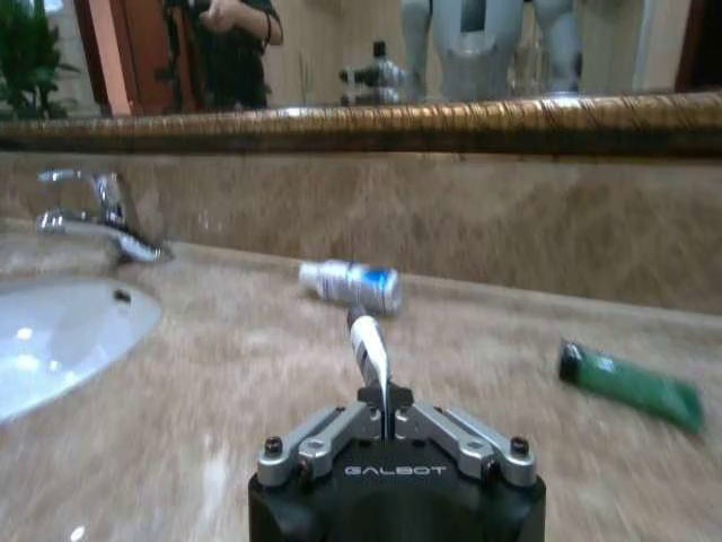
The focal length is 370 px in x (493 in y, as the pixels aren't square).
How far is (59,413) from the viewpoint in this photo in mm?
326

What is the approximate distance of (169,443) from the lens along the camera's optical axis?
0.959 feet

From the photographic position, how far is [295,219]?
584 millimetres

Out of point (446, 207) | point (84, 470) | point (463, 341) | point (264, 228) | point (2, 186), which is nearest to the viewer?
point (84, 470)

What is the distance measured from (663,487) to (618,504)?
3.7 cm

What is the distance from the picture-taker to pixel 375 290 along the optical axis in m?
0.436

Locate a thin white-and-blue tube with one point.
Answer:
(368, 344)

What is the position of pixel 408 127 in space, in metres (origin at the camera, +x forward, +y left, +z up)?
(0.470, -0.056, 0.146)

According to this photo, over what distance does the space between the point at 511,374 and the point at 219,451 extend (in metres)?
0.260

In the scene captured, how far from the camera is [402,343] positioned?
1.301 feet

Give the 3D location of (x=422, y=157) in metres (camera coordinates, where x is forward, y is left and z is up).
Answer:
(0.484, -0.076, 0.120)

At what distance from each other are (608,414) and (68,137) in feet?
3.161

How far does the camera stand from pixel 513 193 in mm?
451

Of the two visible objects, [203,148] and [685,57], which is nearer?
[203,148]

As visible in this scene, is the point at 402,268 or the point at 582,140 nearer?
the point at 582,140

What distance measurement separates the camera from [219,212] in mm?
643

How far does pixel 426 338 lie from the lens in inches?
15.85

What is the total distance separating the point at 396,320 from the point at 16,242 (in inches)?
33.17
